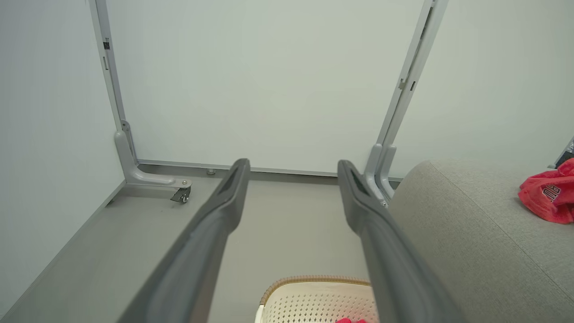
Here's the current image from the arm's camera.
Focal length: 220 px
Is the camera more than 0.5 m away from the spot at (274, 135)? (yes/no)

Yes

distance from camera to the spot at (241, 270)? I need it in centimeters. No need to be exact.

60 cm

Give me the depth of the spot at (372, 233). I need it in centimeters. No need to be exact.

7 cm

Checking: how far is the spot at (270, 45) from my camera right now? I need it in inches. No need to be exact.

27 in

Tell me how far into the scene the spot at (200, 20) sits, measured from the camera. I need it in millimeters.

637 mm

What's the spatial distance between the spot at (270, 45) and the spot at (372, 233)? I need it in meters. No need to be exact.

0.73 m

